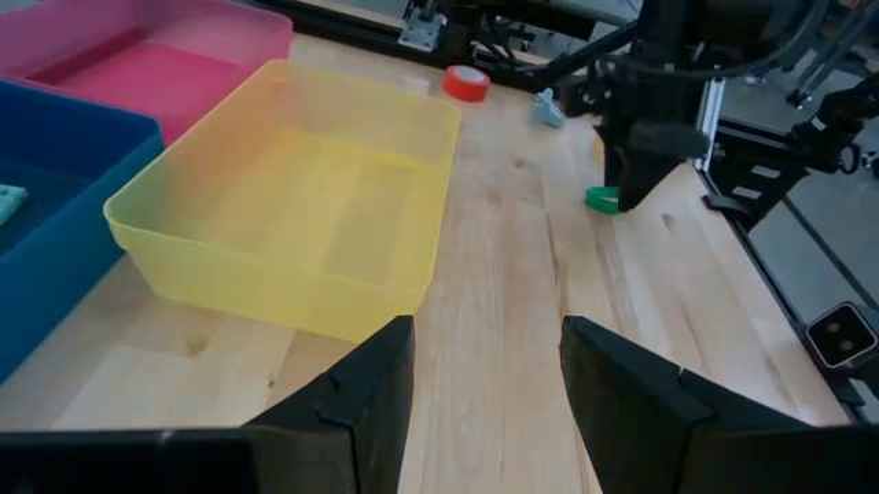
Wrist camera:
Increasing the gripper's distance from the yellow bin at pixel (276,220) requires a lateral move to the right.
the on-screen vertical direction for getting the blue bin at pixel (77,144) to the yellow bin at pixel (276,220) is down
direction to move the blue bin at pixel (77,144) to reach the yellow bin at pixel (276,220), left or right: right
